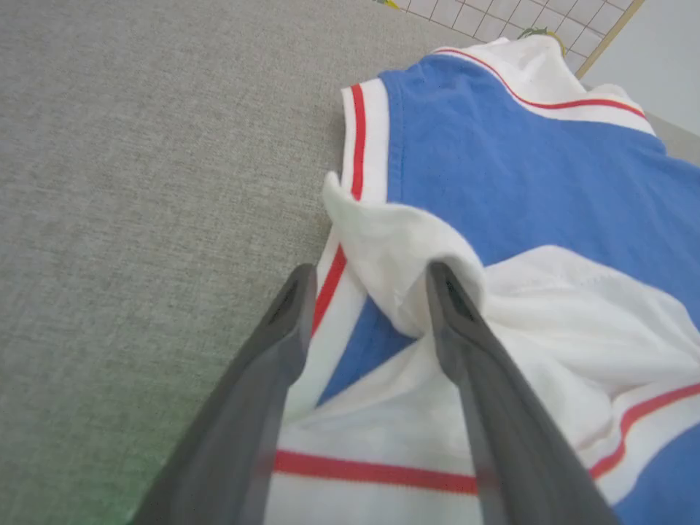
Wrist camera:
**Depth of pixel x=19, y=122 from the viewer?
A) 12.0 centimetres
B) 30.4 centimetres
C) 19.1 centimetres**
A) 12.0 centimetres

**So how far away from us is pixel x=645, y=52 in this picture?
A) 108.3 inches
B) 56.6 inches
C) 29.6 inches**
C) 29.6 inches

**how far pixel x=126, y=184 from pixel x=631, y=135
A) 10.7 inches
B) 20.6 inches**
A) 10.7 inches

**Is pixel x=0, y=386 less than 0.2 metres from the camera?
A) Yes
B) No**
A) Yes

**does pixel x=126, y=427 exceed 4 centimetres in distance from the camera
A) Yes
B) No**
A) Yes

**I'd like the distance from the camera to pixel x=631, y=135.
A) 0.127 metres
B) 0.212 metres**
B) 0.212 metres

